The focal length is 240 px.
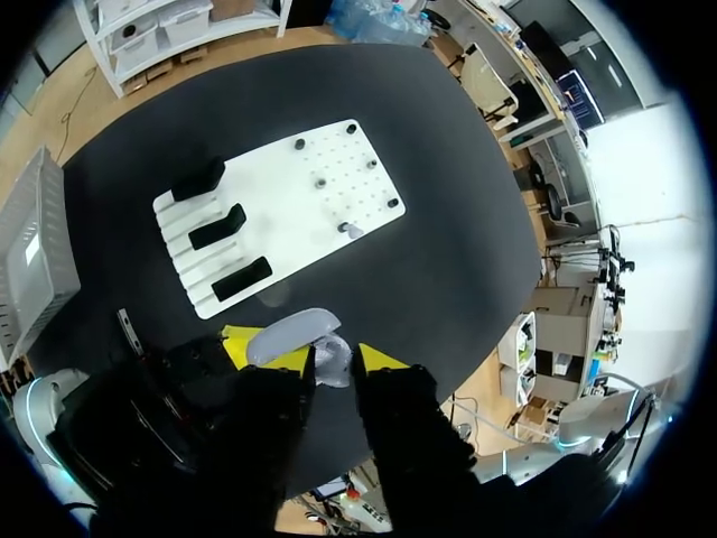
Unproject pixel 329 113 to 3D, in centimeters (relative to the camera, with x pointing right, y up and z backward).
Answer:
(-2.0, 21.4, -29.5)

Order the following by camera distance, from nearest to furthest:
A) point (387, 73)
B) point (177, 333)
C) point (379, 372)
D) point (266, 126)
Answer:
point (379, 372) → point (177, 333) → point (266, 126) → point (387, 73)

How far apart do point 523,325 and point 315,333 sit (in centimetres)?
171.4

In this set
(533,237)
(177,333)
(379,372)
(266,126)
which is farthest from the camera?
(533,237)

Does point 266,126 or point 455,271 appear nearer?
point 266,126

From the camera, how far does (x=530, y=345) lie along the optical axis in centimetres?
122.9

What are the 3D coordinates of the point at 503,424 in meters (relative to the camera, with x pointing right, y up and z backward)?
(1.434, -1.464, -1.380)

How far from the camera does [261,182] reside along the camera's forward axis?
257 mm

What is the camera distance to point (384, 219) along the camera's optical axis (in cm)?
30.7

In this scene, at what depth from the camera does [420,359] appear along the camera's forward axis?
326mm

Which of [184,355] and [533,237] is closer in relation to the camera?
[184,355]

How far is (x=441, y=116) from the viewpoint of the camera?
373 mm

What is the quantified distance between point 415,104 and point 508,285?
401 millimetres

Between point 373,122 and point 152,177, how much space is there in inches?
12.74

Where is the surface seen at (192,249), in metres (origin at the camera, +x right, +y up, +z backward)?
(-0.169, 0.014, -0.226)

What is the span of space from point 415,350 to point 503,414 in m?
2.025

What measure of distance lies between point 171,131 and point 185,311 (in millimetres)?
238

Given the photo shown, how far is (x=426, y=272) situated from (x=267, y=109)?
327 millimetres

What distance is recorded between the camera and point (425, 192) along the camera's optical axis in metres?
0.340

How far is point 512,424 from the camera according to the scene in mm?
1342

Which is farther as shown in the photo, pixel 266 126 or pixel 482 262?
pixel 482 262

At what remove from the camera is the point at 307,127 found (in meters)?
0.283

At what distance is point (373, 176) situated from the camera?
30.5cm
